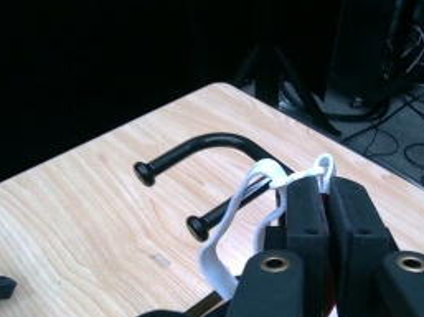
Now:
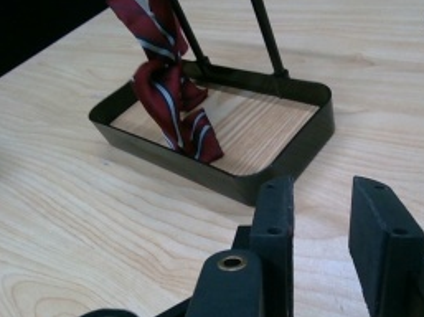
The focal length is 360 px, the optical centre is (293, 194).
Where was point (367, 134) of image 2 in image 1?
out of view
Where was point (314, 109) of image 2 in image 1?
out of view
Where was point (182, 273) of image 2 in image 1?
out of view
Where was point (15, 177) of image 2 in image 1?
out of view
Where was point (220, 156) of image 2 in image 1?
out of view
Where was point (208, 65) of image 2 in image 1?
out of view
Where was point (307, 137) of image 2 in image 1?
out of view
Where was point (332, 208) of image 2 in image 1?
out of view
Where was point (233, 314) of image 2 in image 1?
on the gripper
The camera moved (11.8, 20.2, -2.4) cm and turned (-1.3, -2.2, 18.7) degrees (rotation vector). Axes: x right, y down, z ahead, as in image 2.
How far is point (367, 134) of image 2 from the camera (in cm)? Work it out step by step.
In image 1: out of view, so can't triangulate
Estimated depth: about 25.4 cm
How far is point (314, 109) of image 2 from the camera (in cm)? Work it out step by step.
In image 1: out of view, so can't triangulate
Estimated depth: about 26.9 cm
